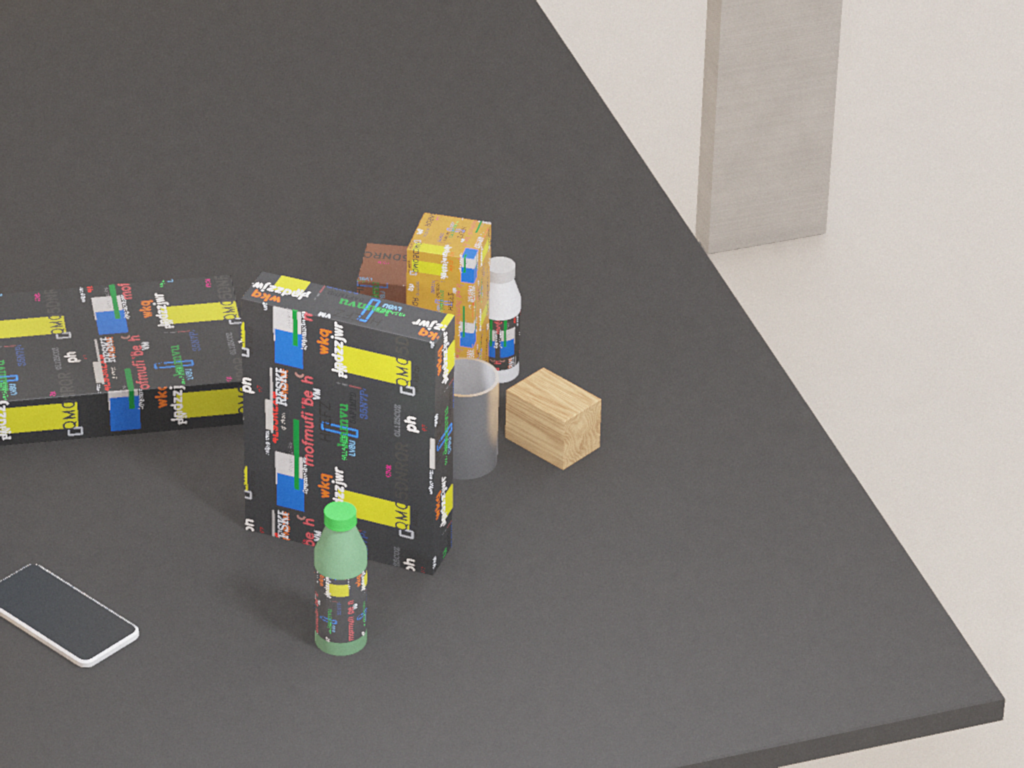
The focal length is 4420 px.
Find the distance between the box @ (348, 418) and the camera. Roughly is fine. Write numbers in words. four hundred twenty-three centimetres
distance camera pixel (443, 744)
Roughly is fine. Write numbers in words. four hundred nine centimetres
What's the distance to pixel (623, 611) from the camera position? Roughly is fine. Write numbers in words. four hundred twenty-six centimetres
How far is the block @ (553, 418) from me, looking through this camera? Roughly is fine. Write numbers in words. four hundred forty-two centimetres
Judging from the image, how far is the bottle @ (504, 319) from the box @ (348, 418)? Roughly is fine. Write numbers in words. thirty-four centimetres
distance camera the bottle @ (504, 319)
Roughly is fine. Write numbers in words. four hundred fifty-two centimetres
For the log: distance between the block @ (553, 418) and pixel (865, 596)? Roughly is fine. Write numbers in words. thirty-seven centimetres
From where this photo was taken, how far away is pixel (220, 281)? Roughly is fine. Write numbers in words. four hundred sixty-one centimetres
